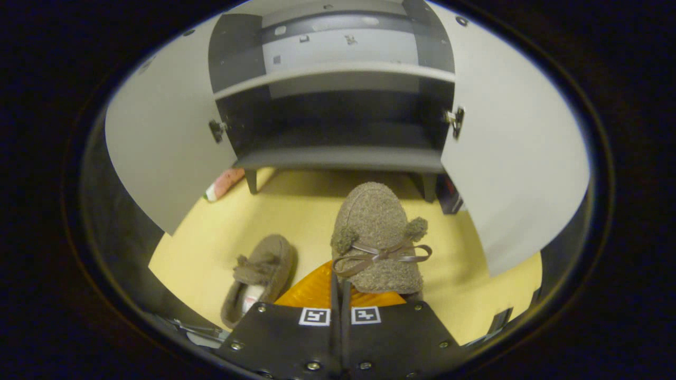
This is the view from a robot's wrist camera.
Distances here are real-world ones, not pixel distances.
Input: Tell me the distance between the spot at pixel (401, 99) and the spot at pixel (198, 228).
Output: approximately 78.2 centimeters
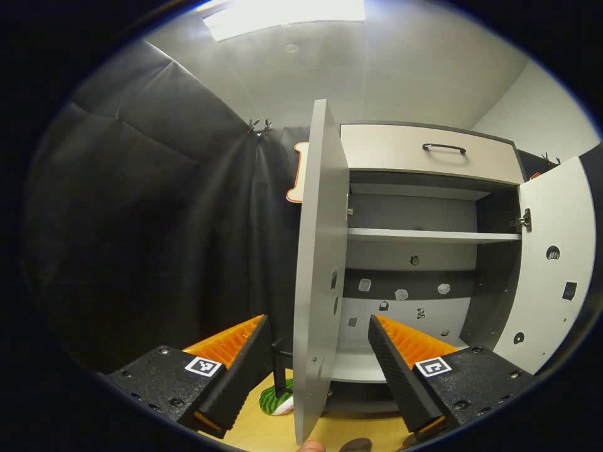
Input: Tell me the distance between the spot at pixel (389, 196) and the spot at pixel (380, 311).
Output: approximately 47.5 centimeters
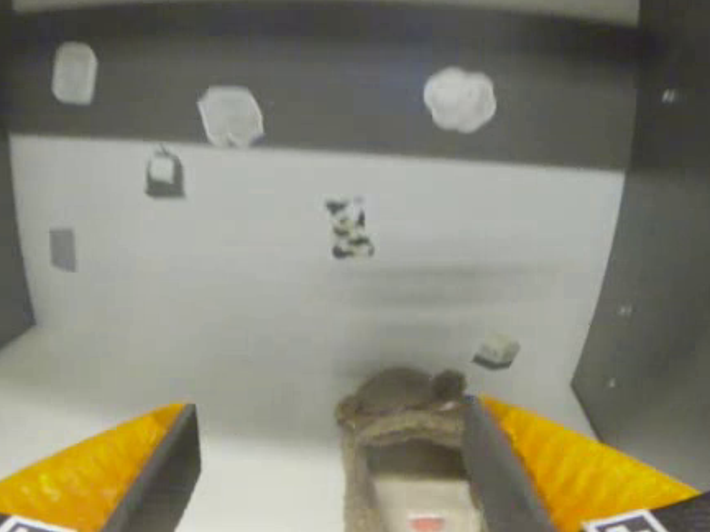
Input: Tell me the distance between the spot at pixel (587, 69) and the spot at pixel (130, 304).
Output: approximately 40.8 centimeters
